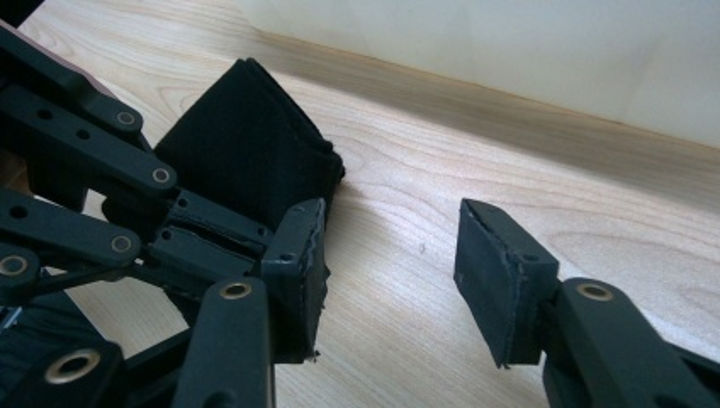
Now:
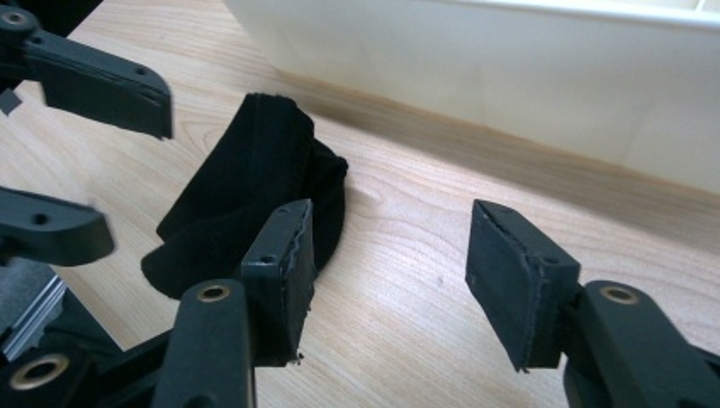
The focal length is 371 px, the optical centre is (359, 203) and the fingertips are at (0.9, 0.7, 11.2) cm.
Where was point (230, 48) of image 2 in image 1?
[210, 10]
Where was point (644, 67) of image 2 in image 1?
out of view
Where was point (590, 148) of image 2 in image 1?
[587, 104]
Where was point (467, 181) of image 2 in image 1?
[455, 142]
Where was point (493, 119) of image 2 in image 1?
[484, 77]
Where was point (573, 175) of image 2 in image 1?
[568, 135]
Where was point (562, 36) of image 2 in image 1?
out of view
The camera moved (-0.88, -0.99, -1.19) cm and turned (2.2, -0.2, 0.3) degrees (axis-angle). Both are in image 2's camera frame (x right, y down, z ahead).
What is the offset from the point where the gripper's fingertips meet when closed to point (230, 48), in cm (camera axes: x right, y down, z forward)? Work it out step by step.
Match in image 1: (210, 10)
Lens distortion: small
Without the rotation = (210, 10) rotated by (-2.2, 0.2, -0.3) degrees = (213, 29)
Shift in y = 29 - 48 = -19 px
Pixels from centre = 29 - 203 = -174 px
Depth = (focal length · move down - pixels from centre · move ahead) / shift = (371 · (-0.99) - (-174) · (-1.19)) / (-19) = (-367.29 - 207.06) / (-19) = -574.35 / (-19) = 30.2 cm
Right of the camera = (x - centre x) · depth / focal length = (230 - 359) · 30.2 / 371 = -10.5 cm
Down from the camera = (y - centre y) · depth / focal length = (48 - 203) · 30.2 / 371 = -12.6 cm
Offset = (right, down, depth) - fingertips = (-10.5, -12.6, 30.2) - (0.9, 0.7, 11.2) = (-11.4, -13.3, 19.0) cm
Between the fingers? no
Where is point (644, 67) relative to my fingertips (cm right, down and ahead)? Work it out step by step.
Match in image 1: out of view, so can't triangulate
Depth ≈ 10.6 cm
Right of the camera ≈ 8.3 cm
Down from the camera ≈ -3.9 cm
Offset = (right, down, depth) - fingertips = (8.3, -3.9, 10.6) - (0.9, 0.7, 11.2) = (7.4, -4.6, -0.6) cm
Between the fingers? no
